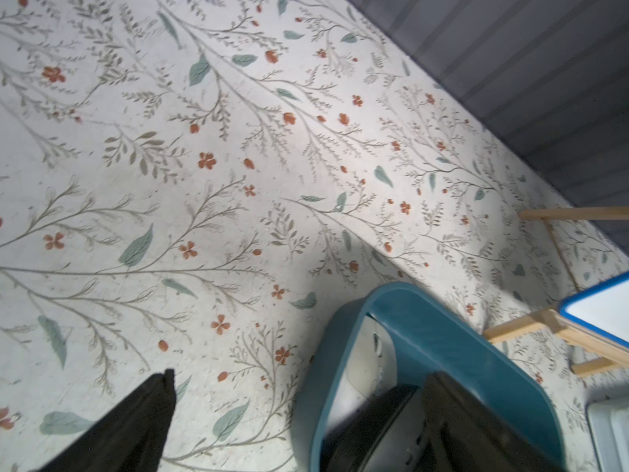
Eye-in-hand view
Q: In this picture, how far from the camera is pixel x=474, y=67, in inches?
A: roughly 17.6 in
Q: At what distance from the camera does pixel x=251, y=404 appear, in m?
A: roughly 0.205 m
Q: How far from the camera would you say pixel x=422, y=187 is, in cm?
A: roughly 36.2 cm
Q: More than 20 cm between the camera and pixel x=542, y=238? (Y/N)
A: Y
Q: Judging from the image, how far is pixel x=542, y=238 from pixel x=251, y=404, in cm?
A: roughly 51.0 cm
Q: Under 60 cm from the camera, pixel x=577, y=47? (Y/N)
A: Y
